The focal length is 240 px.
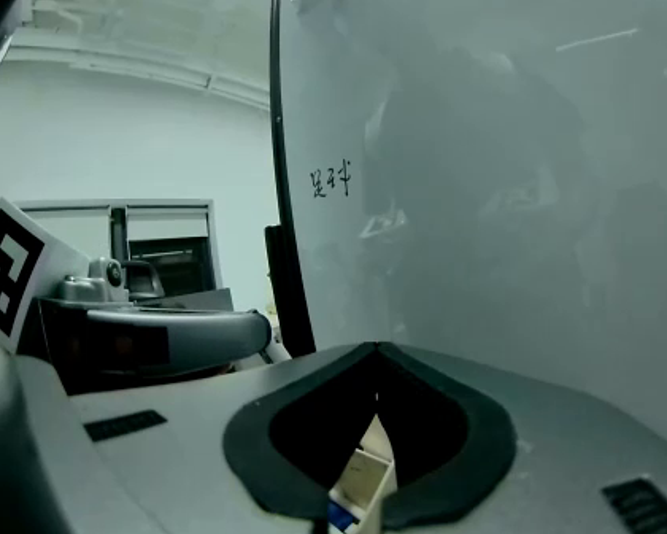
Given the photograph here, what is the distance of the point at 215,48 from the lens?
1.81m

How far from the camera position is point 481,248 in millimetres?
118

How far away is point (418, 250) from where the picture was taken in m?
0.15

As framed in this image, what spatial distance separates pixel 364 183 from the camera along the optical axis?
6.62 inches

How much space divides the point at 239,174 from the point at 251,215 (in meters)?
0.42

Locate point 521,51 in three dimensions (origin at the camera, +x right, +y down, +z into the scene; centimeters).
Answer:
(10.1, -11.9, 7.5)

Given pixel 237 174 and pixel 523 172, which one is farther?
pixel 237 174

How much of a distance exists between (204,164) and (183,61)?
0.91 metres

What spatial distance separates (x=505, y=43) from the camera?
0.260 ft

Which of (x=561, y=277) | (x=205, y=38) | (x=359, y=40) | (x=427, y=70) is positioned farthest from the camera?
(x=205, y=38)

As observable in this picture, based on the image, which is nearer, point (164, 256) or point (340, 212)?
point (340, 212)

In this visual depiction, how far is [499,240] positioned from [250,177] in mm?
2467

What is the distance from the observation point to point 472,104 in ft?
0.34

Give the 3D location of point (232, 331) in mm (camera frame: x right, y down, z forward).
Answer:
(-58, 37, 137)

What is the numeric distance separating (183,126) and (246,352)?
2491 mm

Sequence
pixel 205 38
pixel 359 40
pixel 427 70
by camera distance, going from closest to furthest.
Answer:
pixel 427 70 < pixel 359 40 < pixel 205 38

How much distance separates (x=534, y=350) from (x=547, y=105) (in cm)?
13.6

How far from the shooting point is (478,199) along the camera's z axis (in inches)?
4.50

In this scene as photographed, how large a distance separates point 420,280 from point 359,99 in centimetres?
14.4

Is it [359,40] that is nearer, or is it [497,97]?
[497,97]

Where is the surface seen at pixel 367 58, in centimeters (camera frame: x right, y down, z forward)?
(2.1, -16.3, 14.6)

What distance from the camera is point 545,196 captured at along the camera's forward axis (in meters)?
0.09

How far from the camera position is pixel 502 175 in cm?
10.2
